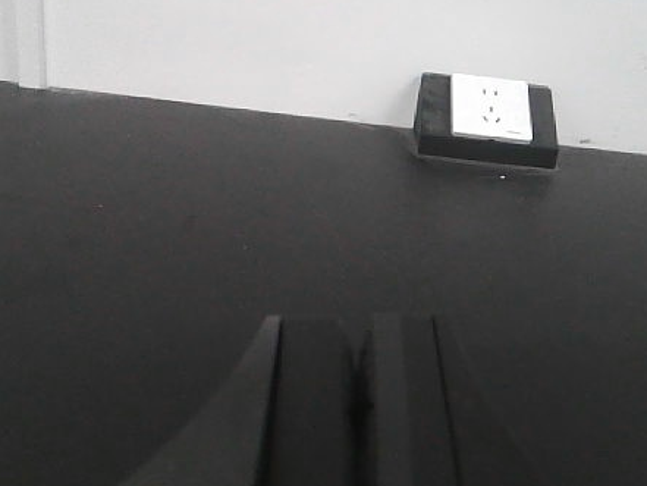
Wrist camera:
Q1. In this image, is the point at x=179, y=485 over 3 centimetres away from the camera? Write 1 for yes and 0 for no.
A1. 1

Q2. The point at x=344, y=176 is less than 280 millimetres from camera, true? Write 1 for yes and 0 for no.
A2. 0

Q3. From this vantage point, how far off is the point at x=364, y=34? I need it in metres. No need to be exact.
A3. 0.78 metres

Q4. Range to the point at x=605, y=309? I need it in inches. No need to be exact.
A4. 20 inches

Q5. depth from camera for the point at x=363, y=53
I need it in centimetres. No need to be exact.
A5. 79 centimetres

